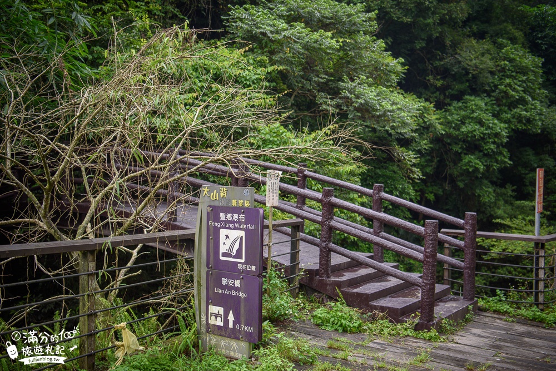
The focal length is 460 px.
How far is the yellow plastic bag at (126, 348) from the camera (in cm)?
358.6
